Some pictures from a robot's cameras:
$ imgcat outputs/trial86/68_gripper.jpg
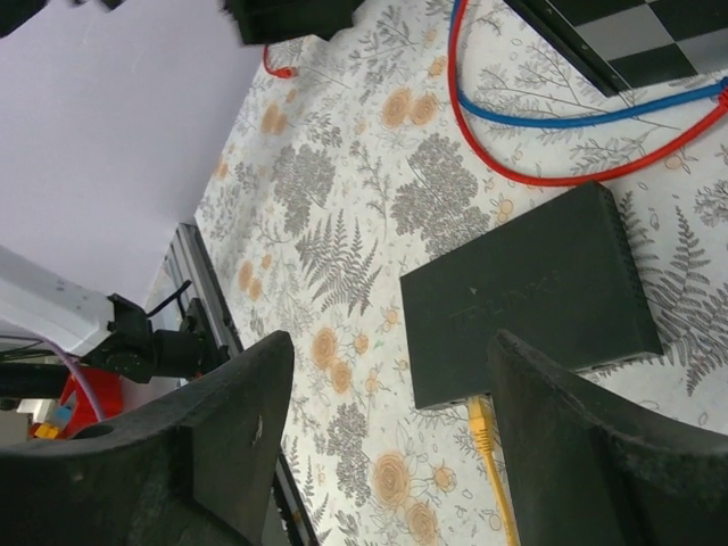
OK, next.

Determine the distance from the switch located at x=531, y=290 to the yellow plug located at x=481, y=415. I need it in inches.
3.4 in

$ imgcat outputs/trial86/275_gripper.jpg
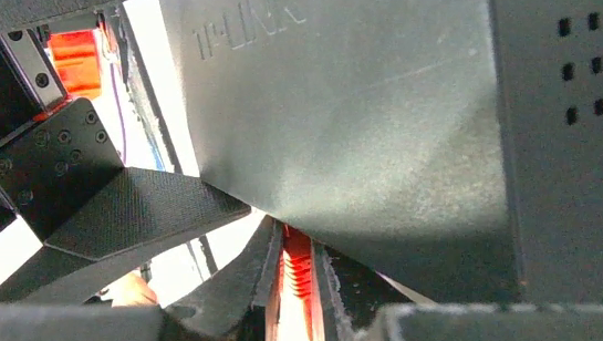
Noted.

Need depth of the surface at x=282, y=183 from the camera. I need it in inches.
4.6 in

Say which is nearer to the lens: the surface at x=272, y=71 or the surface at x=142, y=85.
the surface at x=272, y=71

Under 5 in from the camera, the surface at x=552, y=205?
yes

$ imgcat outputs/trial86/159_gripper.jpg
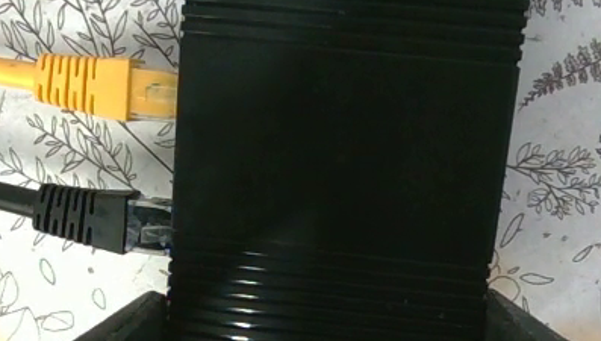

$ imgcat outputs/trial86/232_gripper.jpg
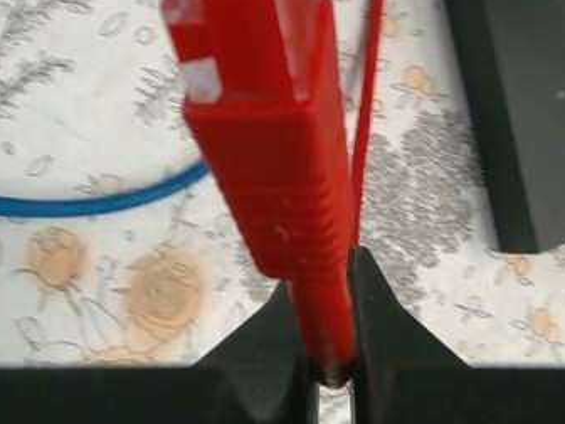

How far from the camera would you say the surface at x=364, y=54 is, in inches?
11.9 in

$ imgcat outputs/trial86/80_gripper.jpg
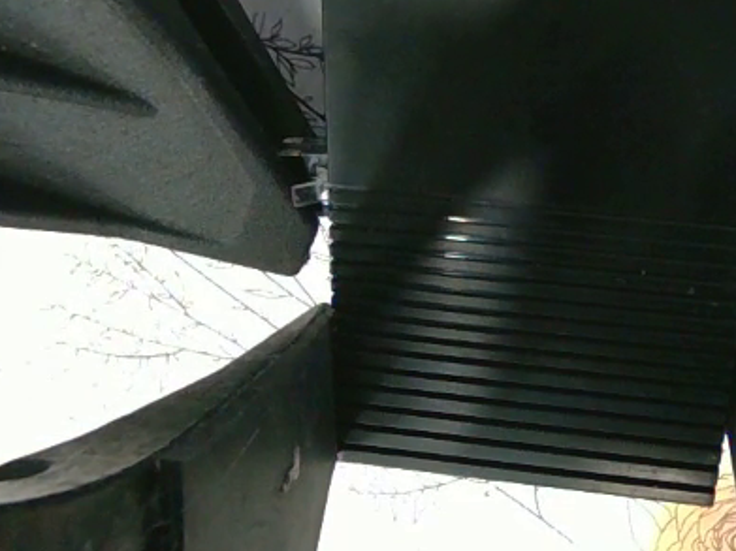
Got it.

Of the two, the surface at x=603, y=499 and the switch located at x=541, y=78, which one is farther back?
the surface at x=603, y=499

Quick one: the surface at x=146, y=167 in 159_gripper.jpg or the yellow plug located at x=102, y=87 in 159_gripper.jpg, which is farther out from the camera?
the surface at x=146, y=167 in 159_gripper.jpg

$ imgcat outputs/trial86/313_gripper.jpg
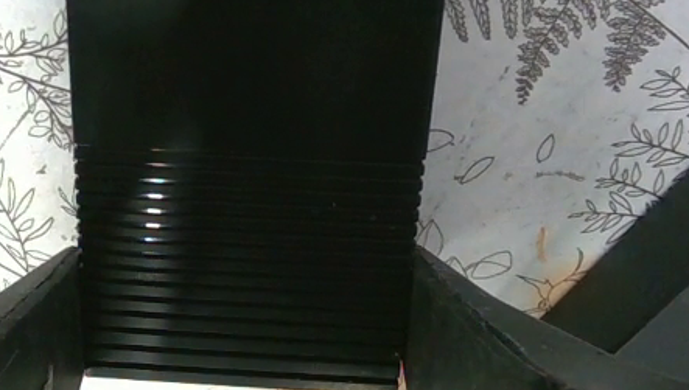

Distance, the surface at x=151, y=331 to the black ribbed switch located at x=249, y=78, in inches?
2.2 in

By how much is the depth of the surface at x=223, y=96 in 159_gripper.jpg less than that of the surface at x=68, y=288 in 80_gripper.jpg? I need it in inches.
2.5 in

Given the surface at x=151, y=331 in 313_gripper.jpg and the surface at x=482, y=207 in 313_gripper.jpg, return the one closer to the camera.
the surface at x=151, y=331 in 313_gripper.jpg

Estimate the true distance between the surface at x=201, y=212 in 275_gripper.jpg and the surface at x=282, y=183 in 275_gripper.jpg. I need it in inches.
2.9 in

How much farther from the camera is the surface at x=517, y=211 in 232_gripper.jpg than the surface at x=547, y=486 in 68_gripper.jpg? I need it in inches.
8.8 in

